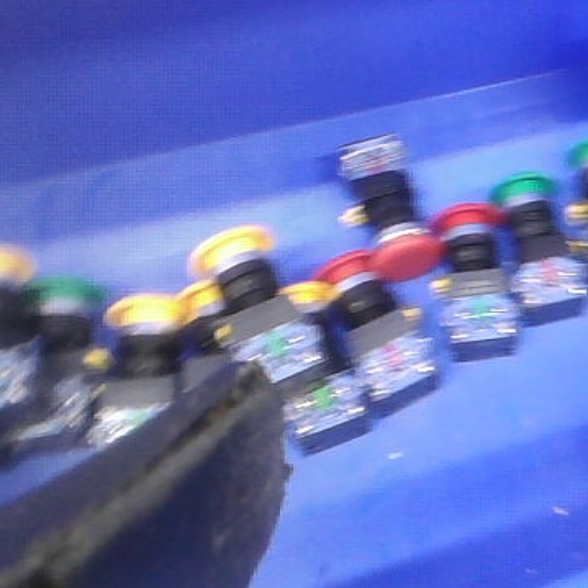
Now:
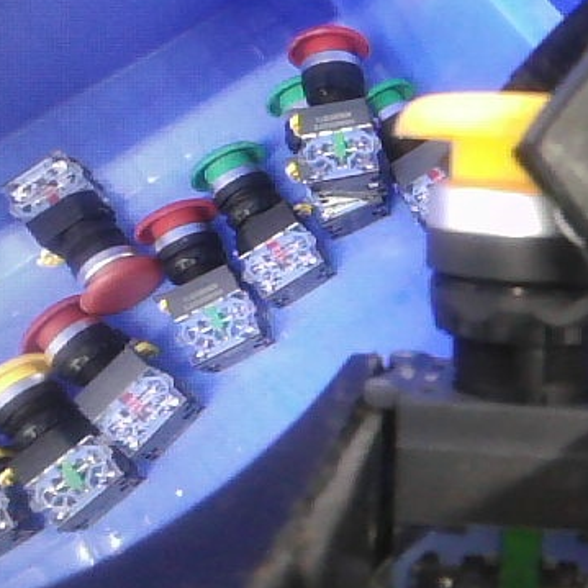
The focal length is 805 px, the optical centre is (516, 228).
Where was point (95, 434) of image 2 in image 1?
[352, 371]
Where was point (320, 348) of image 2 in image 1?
[550, 372]
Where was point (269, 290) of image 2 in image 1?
[529, 303]
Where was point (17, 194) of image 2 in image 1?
[345, 158]
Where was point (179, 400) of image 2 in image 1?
[432, 368]
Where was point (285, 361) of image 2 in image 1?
[519, 374]
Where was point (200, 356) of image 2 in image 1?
[454, 338]
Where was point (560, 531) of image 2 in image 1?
out of view
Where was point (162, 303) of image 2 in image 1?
[439, 283]
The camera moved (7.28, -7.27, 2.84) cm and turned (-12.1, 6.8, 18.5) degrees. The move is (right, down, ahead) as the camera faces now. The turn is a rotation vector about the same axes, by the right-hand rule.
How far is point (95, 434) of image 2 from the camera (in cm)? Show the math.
In image 1: (352, 371)
Lens distortion: small
Corrected for the turn = (352, 371) rotated by (12.1, -6.8, -18.5) degrees = (283, 264)
Parallax in x = 283 − 95 = 188 px
Pixels from centre = 283 − 516 = -233 px
Depth = (focal length × move right − pixels from centre × move ahead) ÷ parallax = (805 × 7.28 − (-233) × 2.84) ÷ 188 = (5860.4 − (-661.72)) ÷ 188 = 6522.12 ÷ 188 = 34.7 cm
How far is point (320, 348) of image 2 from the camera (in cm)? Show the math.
In image 1: (550, 372)
Lens distortion: small
Corrected for the turn = (550, 372) rotated by (12.1, -6.8, -18.5) degrees = (472, 201)
Parallax in x = 472 − 320 = 152 px
Pixels from centre = 472 − 516 = -44 px
Depth = (focal length × move right − pixels from centre × move ahead) ÷ parallax = (805 × 7.28 − (-44) × 2.84) ÷ 152 = (5860.4 − (-124.96)) ÷ 152 = 5985.36 ÷ 152 = 39.4 cm
